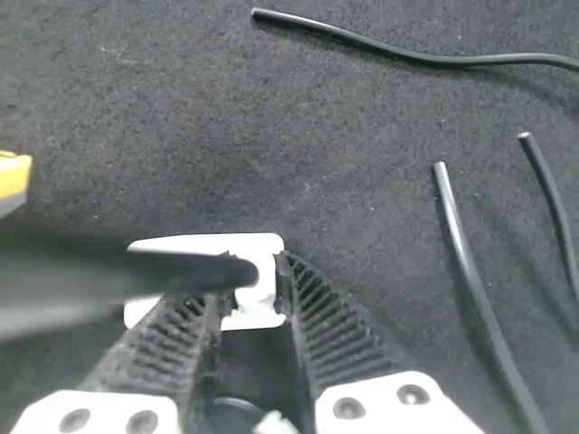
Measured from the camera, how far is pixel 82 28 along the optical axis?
0.466ft

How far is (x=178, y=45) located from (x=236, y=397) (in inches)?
4.79

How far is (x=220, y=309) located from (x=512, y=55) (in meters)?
0.140

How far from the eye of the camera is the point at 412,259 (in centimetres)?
14.6

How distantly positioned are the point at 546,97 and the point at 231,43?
0.119 meters

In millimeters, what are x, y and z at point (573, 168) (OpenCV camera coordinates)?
(108, -16, 154)

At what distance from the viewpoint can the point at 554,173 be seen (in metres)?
0.153

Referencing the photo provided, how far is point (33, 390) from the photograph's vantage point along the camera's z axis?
13.1 cm

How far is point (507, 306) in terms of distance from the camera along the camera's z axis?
0.147m

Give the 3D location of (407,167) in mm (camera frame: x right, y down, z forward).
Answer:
(44, -16, 148)

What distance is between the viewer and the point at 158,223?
0.455 ft

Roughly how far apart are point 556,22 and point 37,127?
0.194 m

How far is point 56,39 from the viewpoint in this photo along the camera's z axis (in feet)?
0.463

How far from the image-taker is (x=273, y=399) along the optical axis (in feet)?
0.451

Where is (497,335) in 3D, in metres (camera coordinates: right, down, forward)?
(0.075, 0.044, 0.146)

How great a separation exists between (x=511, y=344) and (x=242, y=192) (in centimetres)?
10.9

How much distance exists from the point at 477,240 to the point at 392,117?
0.176 feet

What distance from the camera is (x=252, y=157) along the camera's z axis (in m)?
0.143
